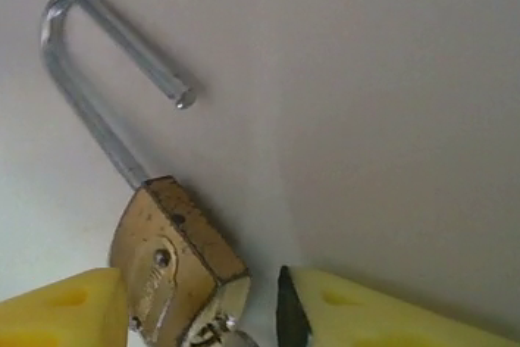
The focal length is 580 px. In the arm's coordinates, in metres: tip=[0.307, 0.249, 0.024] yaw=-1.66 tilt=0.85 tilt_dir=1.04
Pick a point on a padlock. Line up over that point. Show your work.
Padlock: at (188, 283)
Spot straight below the gripper: (205, 297)
Offset right in the image ≈ -0.002 m
Offset up in the image ≈ 0.003 m
Image right, in the arm's axes = (cos(yaw), sin(yaw)) = (cos(-1.66), sin(-1.66)) = (-0.089, -0.996)
Image up, in the arm's axes = (-sin(yaw), cos(yaw)) = (0.996, -0.089)
Move = offset right × image right + offset up × image up = -0.002 × (-0.089, -0.996) + 0.003 × (0.996, -0.089) = (0.003, 0.002) m
New position = tip + move = (0.307, 0.249) + (0.003, 0.002) = (0.310, 0.251) m
Length of the move = √(0.003² + 0.002²) = 0.004 m
Already lined up (within 0.02 m)? 0.004 < 0.02, so yes
